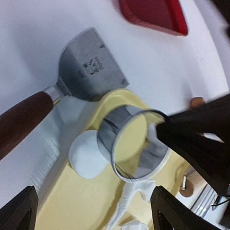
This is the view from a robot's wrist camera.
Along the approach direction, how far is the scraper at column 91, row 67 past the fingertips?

5.4 inches

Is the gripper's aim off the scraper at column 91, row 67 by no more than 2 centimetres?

nope

